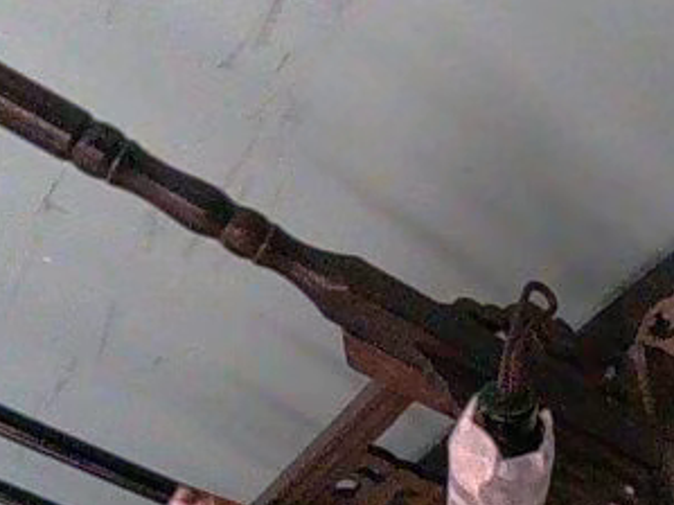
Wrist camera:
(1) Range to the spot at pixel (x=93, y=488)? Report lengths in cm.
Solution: 53.8cm.
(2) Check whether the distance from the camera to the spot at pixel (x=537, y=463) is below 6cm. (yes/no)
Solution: No.
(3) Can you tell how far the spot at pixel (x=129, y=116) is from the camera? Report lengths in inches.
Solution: 14.0in.
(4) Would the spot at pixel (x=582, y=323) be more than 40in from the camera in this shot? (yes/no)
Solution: No.
